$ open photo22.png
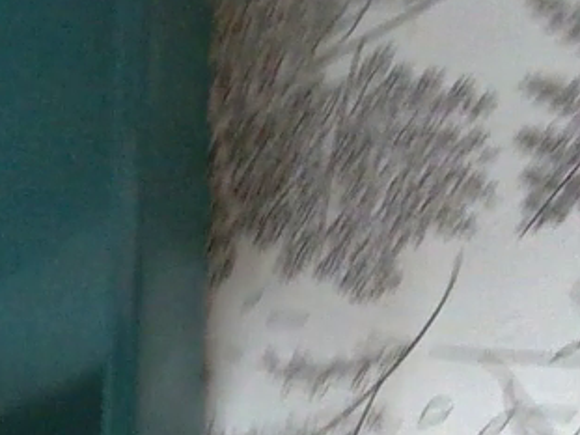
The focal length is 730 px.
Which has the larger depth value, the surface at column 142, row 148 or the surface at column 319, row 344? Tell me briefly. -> The surface at column 319, row 344, by depth.
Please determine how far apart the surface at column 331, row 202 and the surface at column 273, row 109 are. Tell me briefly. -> Just about 2.8 centimetres.
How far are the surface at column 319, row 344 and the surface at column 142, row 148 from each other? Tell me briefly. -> About 7.3 centimetres, straight-line.
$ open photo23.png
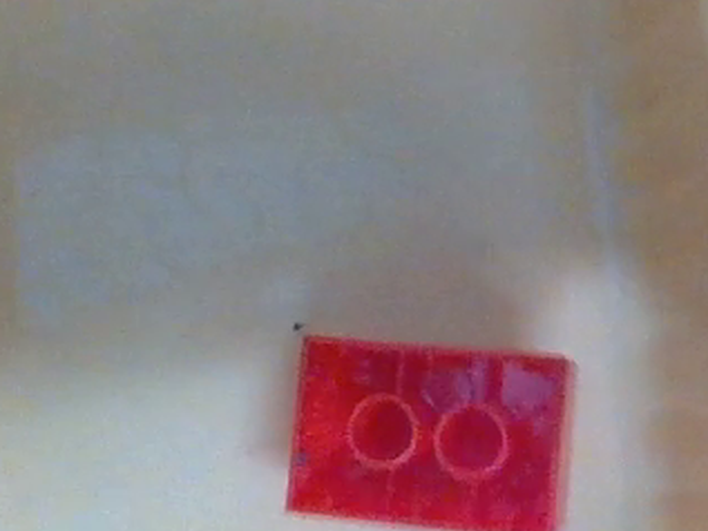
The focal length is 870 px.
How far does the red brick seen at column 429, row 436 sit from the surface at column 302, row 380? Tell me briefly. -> approx 2.4 centimetres
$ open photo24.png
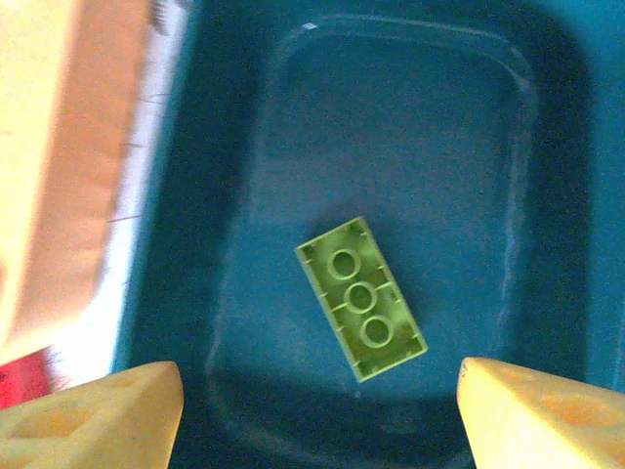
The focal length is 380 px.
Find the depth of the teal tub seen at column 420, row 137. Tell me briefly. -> Estimated at 19.0 centimetres.
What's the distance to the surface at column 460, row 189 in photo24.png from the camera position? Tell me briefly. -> It's 18.6 centimetres away.
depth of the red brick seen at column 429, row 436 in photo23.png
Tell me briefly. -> The camera is 14.7 centimetres from the red brick seen at column 429, row 436 in photo23.png.
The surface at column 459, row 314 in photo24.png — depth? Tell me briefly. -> The camera is 18.1 centimetres from the surface at column 459, row 314 in photo24.png.
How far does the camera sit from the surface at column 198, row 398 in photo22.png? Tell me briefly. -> 16.9 centimetres, roughly.
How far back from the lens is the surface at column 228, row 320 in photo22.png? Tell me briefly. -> Looks like 17.9 centimetres.
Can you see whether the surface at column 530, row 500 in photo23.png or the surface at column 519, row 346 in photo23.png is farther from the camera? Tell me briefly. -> The surface at column 519, row 346 in photo23.png lies farther out.
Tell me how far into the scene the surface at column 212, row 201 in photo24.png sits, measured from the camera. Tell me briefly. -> Estimated at 17.2 centimetres.
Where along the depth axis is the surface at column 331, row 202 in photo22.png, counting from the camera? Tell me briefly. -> It's 17.7 centimetres away.
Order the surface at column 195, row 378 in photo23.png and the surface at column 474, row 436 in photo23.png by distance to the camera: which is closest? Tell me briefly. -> Going with the surface at column 474, row 436 in photo23.png.
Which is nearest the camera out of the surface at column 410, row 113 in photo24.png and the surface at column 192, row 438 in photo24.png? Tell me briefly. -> The surface at column 192, row 438 in photo24.png is closest.
